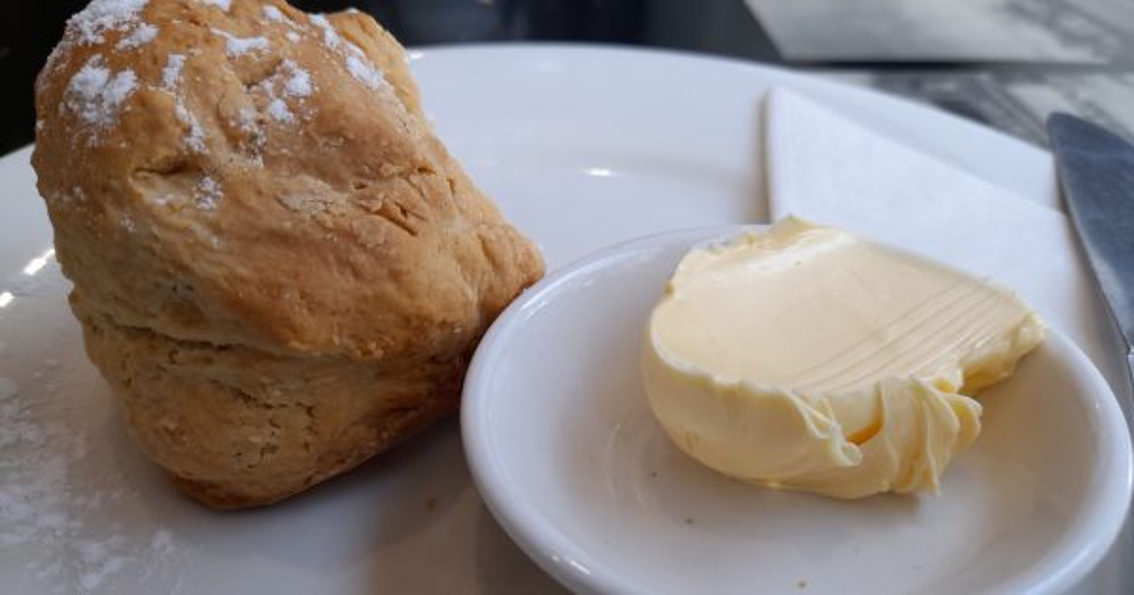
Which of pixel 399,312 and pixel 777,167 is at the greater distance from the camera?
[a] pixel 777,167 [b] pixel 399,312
a
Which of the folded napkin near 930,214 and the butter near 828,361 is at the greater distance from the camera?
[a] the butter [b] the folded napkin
b
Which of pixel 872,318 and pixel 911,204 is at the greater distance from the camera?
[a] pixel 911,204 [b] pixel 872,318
a
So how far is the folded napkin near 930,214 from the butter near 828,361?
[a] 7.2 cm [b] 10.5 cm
a
